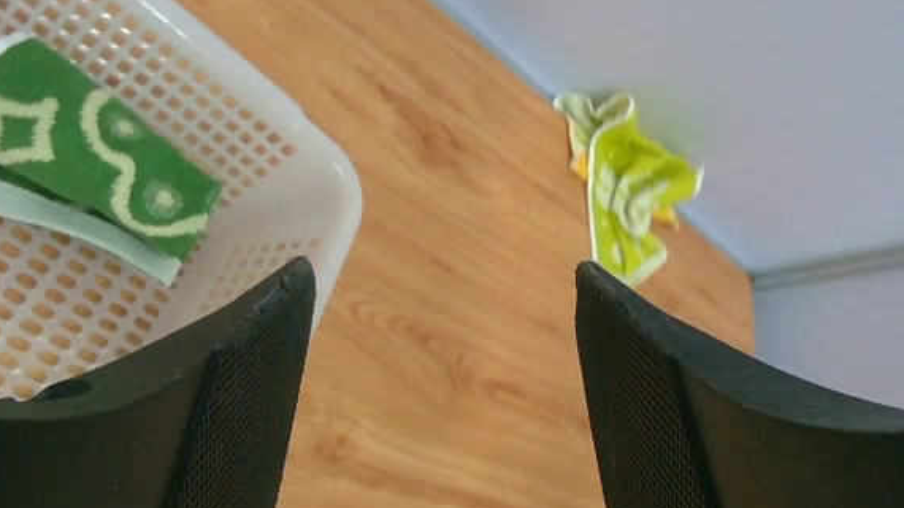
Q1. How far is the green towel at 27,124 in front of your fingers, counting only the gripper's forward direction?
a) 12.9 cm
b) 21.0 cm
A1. a)

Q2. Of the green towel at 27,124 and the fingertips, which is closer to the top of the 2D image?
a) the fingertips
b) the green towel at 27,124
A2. b)

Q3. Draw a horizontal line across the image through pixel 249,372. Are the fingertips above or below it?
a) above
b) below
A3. a)

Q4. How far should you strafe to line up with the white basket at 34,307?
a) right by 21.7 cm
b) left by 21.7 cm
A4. b)

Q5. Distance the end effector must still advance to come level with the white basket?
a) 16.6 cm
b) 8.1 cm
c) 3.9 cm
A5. b)

